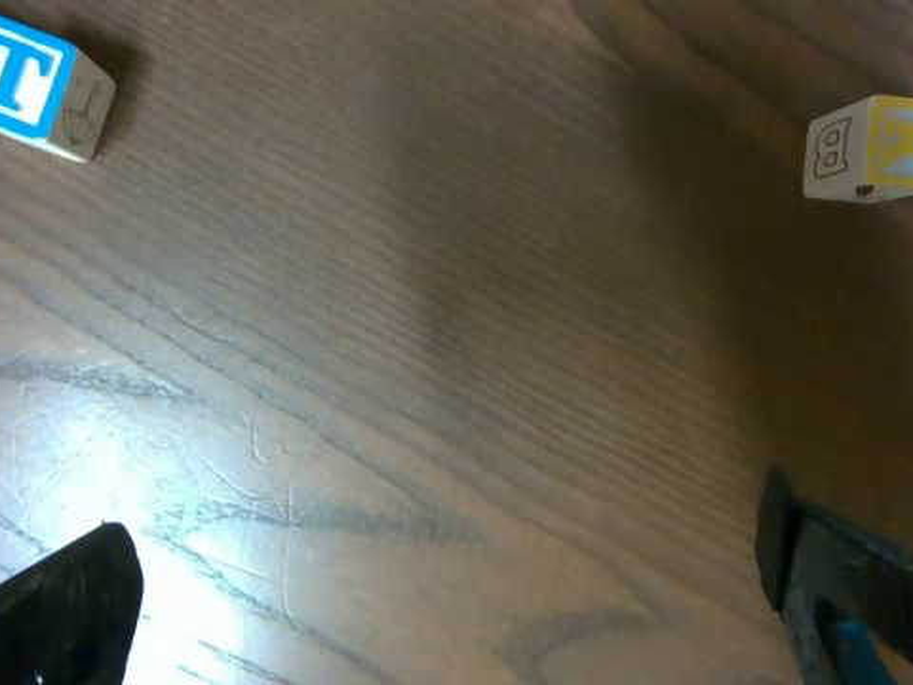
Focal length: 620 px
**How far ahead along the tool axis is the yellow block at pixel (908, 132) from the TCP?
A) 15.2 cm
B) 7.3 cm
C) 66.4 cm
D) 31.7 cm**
A)

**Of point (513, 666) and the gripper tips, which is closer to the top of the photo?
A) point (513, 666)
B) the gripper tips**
B)

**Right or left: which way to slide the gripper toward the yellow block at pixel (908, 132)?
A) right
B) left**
A)

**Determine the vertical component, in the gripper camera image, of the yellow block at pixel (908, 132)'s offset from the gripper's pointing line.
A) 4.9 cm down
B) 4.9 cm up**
B)

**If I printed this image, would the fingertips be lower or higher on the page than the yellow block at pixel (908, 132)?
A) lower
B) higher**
A)

